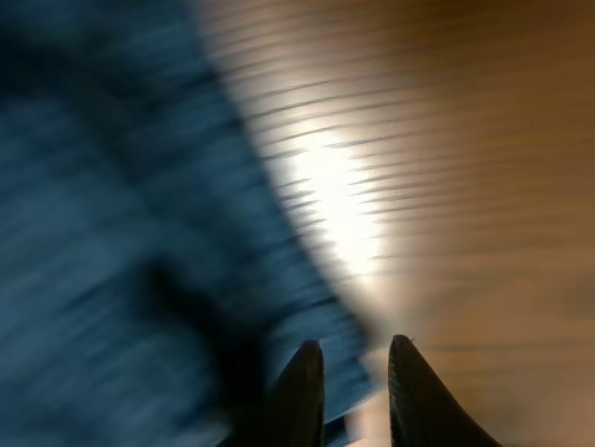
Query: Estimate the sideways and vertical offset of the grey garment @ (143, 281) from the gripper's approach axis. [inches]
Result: 3.7 inches left, 1.1 inches down
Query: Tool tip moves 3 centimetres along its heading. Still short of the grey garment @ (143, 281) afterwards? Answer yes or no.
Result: yes
